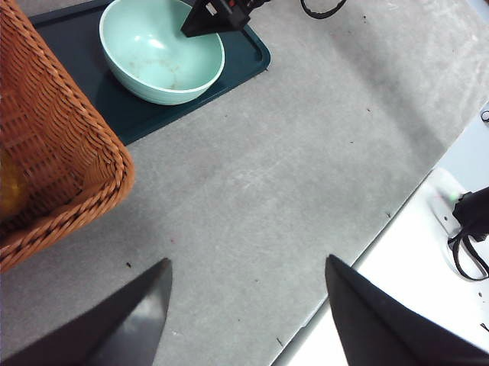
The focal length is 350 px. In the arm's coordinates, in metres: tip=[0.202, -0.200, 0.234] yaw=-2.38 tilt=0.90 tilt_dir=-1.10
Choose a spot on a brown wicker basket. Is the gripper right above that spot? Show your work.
Brown wicker basket: at (75, 163)
Where the gripper would land: (168, 327)
Error right in the picture ≈ -0.098 m
Error up in the picture ≈ 0.125 m
Picture right, in the arm's axes = (cos(yaw), sin(yaw)) = (cos(-2.38), sin(-2.38)) = (-0.724, -0.690)
Picture up, in the arm's axes = (-sin(yaw), cos(yaw)) = (0.690, -0.724)
Move = error right × picture right + error up × picture up = -0.098 × (-0.724, -0.690) + 0.125 × (0.690, -0.724) = (0.157, -0.023) m
New position = tip + move = (0.202, -0.200) + (0.157, -0.023) = (0.359, -0.223) m
Distance to move = √(0.157² + (-0.023)²) = 0.159 m
Lined up (within 0.02 m)? 0.159 ≥ 0.02, so no
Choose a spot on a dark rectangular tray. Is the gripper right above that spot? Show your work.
Dark rectangular tray: at (69, 30)
Where the gripper would land: (168, 327)
Error right in the picture ≈ -0.139 m
Error up in the picture ≈ 0.287 m
Picture right, in the arm's axes = (cos(yaw), sin(yaw)) = (cos(-2.38), sin(-2.38)) = (-0.724, -0.690)
Picture up, in the arm's axes = (-sin(yaw), cos(yaw)) = (0.690, -0.724)
Move = error right × picture right + error up × picture up = -0.139 × (-0.724, -0.690) + 0.287 × (0.690, -0.724) = (0.299, -0.112) m
New position = tip + move = (0.202, -0.200) + (0.299, -0.112) = (0.501, -0.312) m
Distance to move = √(0.299² + (-0.112)²) = 0.319 m
Lined up (within 0.02 m)? 0.319 ≥ 0.02, so no
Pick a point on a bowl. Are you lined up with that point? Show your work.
Bowl: at (166, 68)
Where the gripper would land: (168, 327)
Error right in the picture ≈ -0.034 m
Error up in the picture ≈ 0.273 m
Picture right, in the arm's axes = (cos(yaw), sin(yaw)) = (cos(-2.38), sin(-2.38)) = (-0.724, -0.690)
Picture up, in the arm's axes = (-sin(yaw), cos(yaw)) = (0.690, -0.724)
Move = error right × picture right + error up × picture up = -0.034 × (-0.724, -0.690) + 0.273 × (0.690, -0.724) = (0.213, -0.174) m
New position = tip + move = (0.202, -0.200) + (0.213, -0.174) = (0.415, -0.374) m
Distance to move = √(0.213² + (-0.174)²) = 0.275 m
Lined up (within 0.02 m)? 0.275 ≥ 0.02, so no
